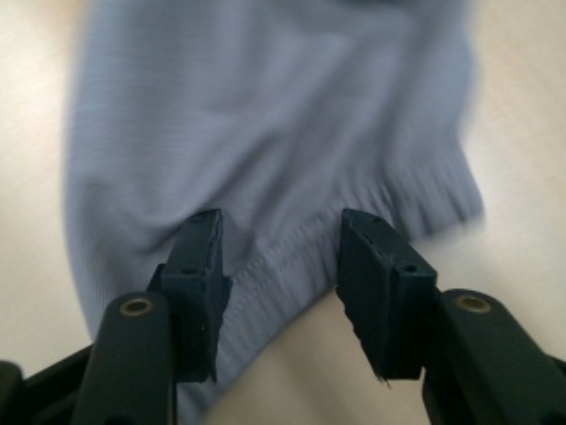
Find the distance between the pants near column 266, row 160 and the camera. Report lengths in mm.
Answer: 114 mm.
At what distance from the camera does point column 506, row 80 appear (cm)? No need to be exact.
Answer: That's 14 cm.
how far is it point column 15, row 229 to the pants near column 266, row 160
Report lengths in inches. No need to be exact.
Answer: Estimated: 3 in.
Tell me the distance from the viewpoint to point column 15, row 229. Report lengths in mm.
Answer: Maybe 117 mm.
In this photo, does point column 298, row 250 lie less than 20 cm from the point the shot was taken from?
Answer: yes
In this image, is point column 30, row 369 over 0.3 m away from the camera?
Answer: no
